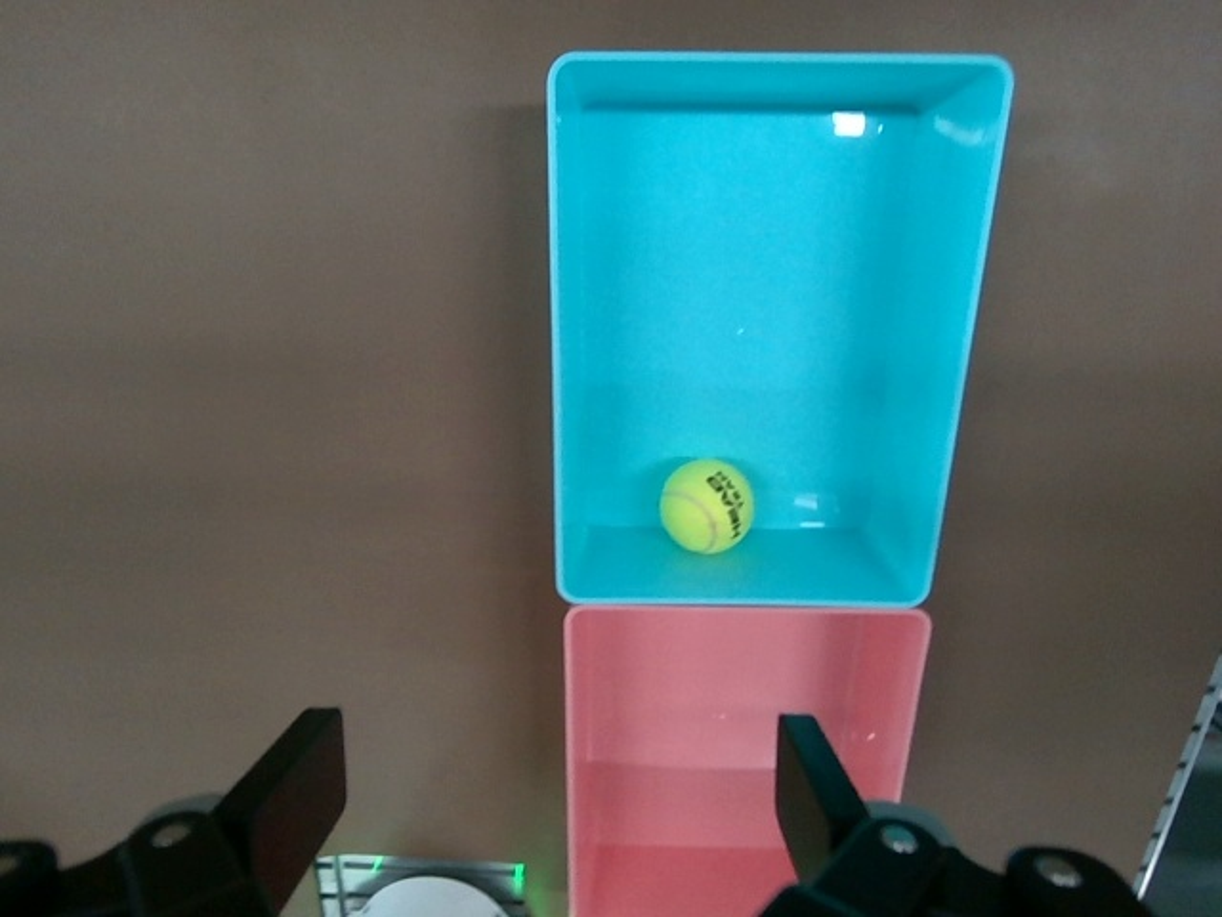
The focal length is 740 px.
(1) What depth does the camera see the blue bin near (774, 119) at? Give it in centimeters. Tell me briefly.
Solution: It's about 47.7 cm away.
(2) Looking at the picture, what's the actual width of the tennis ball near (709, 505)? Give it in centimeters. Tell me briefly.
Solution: The tennis ball near (709, 505): about 6.5 cm.
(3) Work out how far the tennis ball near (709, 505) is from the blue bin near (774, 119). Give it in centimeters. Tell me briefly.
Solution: Straight line: 25.6 cm.
